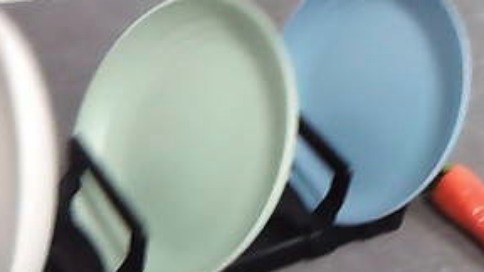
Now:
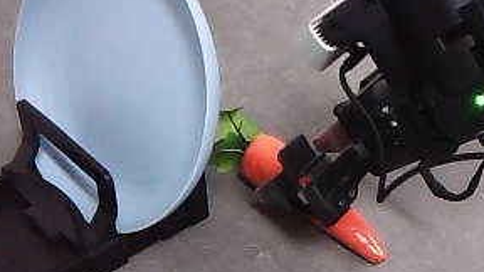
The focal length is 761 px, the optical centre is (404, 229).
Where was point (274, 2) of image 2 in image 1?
hidden
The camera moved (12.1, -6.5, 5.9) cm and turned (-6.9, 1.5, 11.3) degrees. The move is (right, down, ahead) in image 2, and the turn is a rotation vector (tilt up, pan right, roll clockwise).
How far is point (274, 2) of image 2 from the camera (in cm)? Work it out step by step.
In image 1: hidden, so can't triangulate
Estimated depth ~ 79.1 cm
